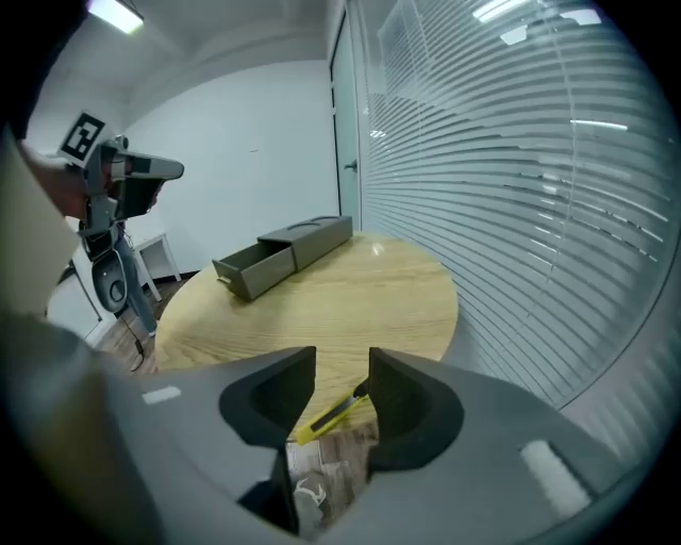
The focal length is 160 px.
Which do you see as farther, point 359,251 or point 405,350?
point 359,251

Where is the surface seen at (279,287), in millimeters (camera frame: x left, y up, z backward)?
(105, -32, -254)

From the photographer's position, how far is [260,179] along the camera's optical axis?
1.537 meters

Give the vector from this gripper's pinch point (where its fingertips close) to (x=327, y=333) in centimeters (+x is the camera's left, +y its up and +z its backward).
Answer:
(1.0, -1.8, -6.2)

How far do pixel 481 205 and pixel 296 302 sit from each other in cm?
38.4

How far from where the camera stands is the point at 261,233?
1.817 metres

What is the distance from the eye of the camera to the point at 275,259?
244 millimetres

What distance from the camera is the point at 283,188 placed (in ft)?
5.358

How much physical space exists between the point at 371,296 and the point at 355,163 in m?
0.982

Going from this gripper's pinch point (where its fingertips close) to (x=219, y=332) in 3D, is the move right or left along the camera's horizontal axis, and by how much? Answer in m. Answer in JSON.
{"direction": "left", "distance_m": 0.149}

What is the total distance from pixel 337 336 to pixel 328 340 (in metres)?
0.011

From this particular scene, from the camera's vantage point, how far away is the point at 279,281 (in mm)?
271

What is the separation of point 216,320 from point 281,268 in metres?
0.128

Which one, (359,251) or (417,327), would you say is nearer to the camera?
(417,327)

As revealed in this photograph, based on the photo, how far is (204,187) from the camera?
1.424m

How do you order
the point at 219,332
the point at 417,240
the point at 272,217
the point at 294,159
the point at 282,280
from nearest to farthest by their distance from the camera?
1. the point at 219,332
2. the point at 282,280
3. the point at 417,240
4. the point at 294,159
5. the point at 272,217

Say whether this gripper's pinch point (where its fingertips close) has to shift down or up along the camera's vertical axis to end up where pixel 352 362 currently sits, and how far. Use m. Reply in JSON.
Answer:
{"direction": "down", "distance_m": 0.034}

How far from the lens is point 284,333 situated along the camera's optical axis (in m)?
0.169

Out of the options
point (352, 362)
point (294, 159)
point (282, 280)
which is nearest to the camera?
point (352, 362)

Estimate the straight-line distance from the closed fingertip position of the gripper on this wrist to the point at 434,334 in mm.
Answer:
119

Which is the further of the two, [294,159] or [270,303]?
[294,159]

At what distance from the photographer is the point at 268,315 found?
0.197m

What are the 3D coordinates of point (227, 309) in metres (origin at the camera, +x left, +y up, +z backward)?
(0.174, -0.061, -0.208)

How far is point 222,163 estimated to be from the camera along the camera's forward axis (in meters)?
1.359

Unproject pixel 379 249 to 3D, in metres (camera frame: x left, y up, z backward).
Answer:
(-0.090, 0.047, -0.385)

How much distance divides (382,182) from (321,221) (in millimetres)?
426

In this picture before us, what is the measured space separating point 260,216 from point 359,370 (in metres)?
2.005
